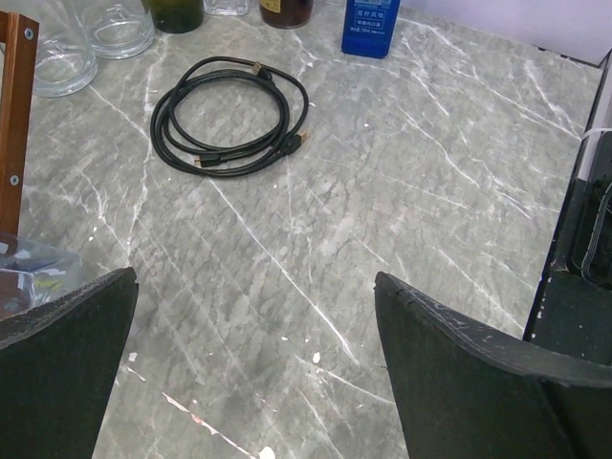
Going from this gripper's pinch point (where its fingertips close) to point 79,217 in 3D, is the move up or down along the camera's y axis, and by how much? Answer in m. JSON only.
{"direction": "up", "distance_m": 0.030}

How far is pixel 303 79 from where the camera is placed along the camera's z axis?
19.83 inches

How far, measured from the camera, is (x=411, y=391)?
11.2 cm

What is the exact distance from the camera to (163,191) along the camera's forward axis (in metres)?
0.397

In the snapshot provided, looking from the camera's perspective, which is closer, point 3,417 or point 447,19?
point 3,417

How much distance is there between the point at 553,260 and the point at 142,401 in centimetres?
36.8

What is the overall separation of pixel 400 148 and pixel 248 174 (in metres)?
0.166

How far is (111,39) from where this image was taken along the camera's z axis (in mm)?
506

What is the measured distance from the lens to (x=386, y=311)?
0.136 meters

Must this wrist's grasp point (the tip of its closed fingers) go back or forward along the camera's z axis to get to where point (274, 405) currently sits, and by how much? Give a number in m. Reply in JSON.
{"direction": "forward", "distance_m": 0.151}

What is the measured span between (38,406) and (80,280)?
29.1cm

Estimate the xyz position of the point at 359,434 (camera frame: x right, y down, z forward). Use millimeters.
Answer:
(37, 146, 295)

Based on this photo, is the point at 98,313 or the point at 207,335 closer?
the point at 98,313

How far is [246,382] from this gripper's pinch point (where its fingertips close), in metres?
0.187

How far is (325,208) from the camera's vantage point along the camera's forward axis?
0.400 metres

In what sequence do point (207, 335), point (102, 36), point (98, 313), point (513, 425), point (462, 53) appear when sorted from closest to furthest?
point (513, 425) < point (98, 313) < point (207, 335) < point (102, 36) < point (462, 53)

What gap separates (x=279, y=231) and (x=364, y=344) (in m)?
0.125

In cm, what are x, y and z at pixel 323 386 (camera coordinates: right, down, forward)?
(1.3, 11.8, 31.0)

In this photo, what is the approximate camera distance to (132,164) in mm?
412

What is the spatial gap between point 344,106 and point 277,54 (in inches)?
4.90

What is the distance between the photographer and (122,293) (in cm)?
13.1

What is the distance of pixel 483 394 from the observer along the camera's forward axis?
7.7cm

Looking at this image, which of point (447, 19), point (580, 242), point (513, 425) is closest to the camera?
point (513, 425)

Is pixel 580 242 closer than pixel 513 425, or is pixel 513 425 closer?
pixel 513 425

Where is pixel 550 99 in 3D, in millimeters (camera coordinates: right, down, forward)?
(290, -155, 516)

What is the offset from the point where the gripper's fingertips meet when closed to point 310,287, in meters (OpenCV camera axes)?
(0.022, 0.031, 0.206)

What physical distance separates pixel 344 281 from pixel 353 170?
127 millimetres
